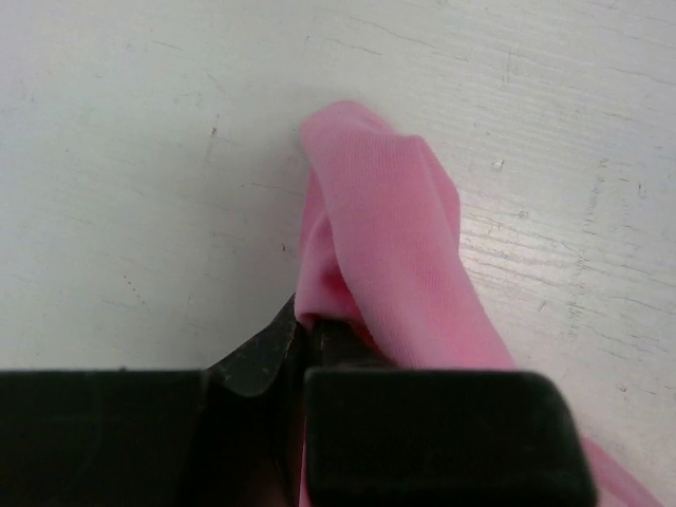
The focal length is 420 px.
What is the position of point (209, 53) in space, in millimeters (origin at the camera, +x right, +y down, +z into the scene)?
(-44, -74, 149)

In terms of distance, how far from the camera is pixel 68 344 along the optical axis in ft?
0.522

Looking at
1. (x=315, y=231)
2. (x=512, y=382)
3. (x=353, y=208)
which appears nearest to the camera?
(x=512, y=382)

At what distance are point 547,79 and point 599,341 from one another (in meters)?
0.095

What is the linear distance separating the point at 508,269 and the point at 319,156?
0.257 feet

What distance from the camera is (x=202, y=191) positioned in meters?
0.152

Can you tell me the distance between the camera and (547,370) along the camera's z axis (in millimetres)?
150

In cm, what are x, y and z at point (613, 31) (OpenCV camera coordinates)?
(9.7, -7.8, 14.1)

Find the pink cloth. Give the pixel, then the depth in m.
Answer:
[386,232], 0.120 m

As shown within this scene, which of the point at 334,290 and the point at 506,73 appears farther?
the point at 506,73

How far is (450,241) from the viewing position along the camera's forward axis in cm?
12.8

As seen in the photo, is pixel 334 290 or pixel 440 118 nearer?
pixel 334 290

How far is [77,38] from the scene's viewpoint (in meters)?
0.151

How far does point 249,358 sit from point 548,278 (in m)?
0.113

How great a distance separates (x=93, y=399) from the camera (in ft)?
0.110

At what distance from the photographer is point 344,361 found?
3.40 inches

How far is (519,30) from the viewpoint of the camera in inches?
5.61

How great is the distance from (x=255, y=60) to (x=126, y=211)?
73mm
